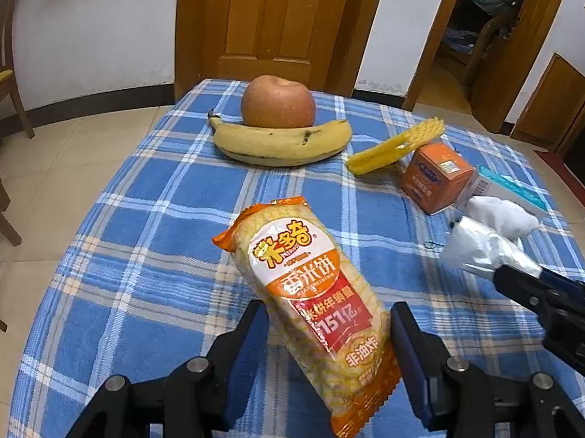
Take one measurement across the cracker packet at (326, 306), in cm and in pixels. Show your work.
Actual size ~ 4.0 cm
Edges: (283, 334), (366, 281)
Size in pixels = sqrt((366 - 283)**2 + (334 - 281)**2) = 98 px
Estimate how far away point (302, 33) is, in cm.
141.4
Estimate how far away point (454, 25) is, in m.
3.255
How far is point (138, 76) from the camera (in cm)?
112.8
